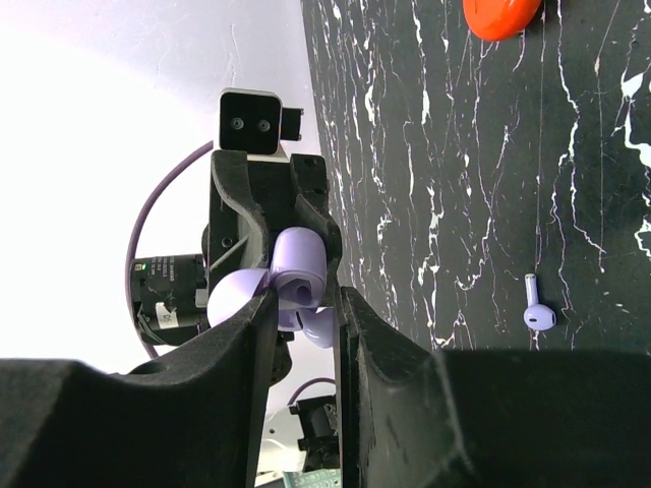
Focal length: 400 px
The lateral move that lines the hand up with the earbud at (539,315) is 13 centimetres to the right.
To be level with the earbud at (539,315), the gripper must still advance 3 centimetres.
